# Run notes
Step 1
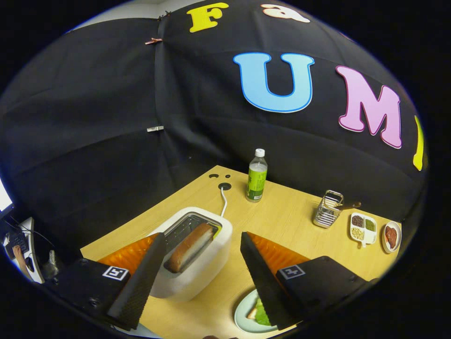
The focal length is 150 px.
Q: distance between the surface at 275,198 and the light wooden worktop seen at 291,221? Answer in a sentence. It's about 139 mm.
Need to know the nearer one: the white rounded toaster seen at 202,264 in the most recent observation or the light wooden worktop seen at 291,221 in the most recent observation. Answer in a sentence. The closer one is the white rounded toaster.
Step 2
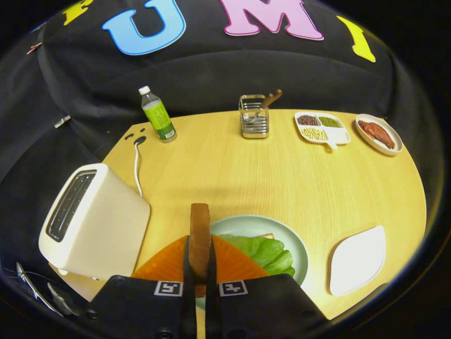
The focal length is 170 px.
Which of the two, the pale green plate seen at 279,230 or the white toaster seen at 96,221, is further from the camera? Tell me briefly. The pale green plate.
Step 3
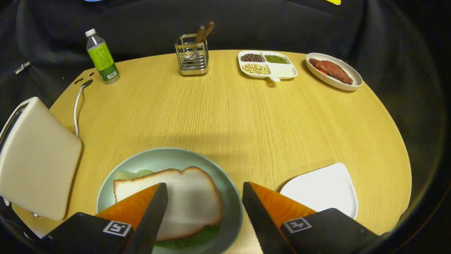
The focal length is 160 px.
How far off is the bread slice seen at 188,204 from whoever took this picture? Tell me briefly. Close to 169 mm.
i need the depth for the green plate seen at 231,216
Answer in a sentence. It's roughly 175 mm from the lens.
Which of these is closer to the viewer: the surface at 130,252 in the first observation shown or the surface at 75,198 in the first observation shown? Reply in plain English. The surface at 130,252 in the first observation shown, it seems.
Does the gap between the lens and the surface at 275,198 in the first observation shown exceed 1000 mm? no
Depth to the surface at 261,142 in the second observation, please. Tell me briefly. 448 mm.
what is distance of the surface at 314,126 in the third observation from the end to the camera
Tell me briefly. About 509 mm from the camera.
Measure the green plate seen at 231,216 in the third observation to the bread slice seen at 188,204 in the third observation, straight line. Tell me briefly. Straight line: 56 mm.
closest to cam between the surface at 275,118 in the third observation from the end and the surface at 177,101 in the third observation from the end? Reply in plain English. Should be the surface at 275,118 in the third observation from the end.
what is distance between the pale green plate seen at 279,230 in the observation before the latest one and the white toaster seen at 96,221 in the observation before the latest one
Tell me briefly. roughly 280 mm
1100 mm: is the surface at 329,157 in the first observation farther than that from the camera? no
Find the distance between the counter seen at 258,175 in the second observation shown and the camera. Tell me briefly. Maybe 360 mm.
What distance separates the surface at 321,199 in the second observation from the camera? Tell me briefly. Estimated at 287 mm.
